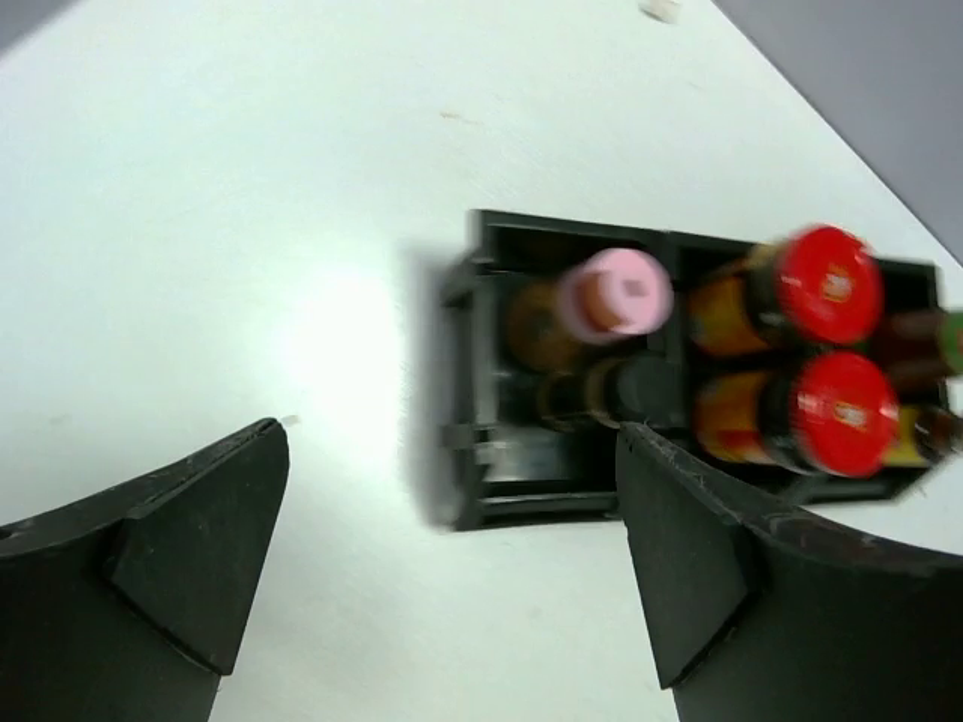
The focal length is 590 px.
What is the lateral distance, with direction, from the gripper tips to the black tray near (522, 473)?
4.0 centimeters to the right
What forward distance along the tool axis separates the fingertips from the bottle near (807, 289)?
14.8 centimeters
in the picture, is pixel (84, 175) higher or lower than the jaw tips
higher
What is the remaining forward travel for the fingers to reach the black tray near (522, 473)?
11.3 centimeters
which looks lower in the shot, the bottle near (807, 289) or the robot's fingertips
the robot's fingertips
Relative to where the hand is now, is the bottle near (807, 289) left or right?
right
